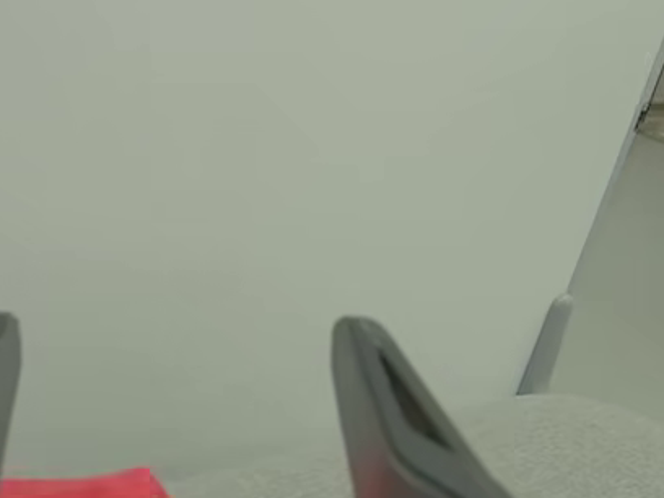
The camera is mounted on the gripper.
The distance from the camera to the point at (67, 15) is 0.517 m.
The Euclidean distance from the point at (67, 15) to the point at (282, 331) measures 0.371 m.
Between the point at (282, 331) and the point at (124, 30), the lens is nearest to the point at (124, 30).
The vector from the point at (124, 30) to the point at (145, 448) has a length of 0.377 m.
The distance from the camera to the point at (370, 109) is 0.738 m.
In this image, the point at (145, 448) is behind the point at (178, 67) by roughly 0.124 m.
The Euclidean distance from the point at (178, 67) to the point at (370, 109) measures 0.208 m.
The point at (352, 212) is at a depth of 0.774 m.
